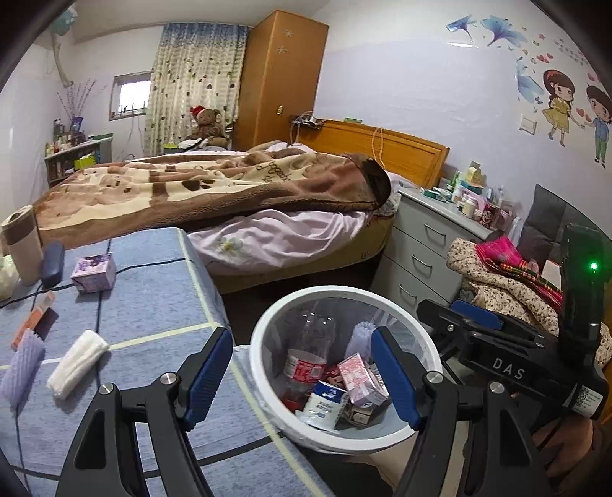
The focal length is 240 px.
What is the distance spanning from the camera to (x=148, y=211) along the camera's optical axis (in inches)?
22.57

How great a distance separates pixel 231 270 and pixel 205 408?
0.544 m

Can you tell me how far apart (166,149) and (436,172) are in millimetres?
2356

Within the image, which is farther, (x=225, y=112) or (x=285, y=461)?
(x=225, y=112)

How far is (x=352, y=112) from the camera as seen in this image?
148.1 centimetres

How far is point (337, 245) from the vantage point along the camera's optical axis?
0.750 meters

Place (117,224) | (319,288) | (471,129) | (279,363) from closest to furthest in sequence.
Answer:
(279,363), (319,288), (117,224), (471,129)

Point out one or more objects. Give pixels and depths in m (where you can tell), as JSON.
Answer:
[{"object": "white tissue wad", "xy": [76, 363]}, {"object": "white round trash bin", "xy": [264, 333], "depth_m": 0.259}, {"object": "bed", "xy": [229, 199], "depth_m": 0.607}, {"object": "grey drawer chest", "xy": [424, 252], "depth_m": 0.801}, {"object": "lilac foam sleeve", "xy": [359, 337], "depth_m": 0.327}, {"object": "cup", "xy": [23, 245]}]

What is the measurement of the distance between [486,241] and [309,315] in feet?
2.143

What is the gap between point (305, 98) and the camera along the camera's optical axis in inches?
69.07

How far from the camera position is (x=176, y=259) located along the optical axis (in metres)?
0.351

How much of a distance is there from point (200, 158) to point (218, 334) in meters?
1.559

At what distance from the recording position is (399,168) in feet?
3.816

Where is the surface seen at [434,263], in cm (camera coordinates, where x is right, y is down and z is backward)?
(48.3, -1.8, -77.2)

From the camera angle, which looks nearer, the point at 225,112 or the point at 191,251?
the point at 191,251

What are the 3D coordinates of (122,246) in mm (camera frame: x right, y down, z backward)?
(-344, -41, -350)

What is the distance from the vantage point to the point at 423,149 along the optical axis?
1.018 metres

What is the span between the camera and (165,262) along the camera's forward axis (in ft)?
1.114
